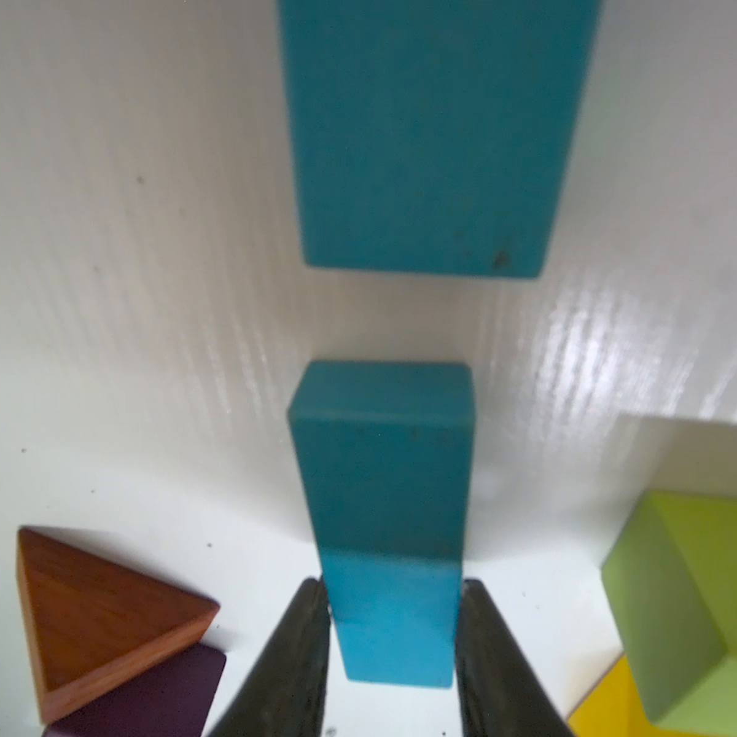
- Estimate the left/right move needed to align the gripper with the blue bar @ (382, 459).
- 0.2 centimetres to the left
- distance camera the blue bar @ (382, 459)
- 6.7 centimetres
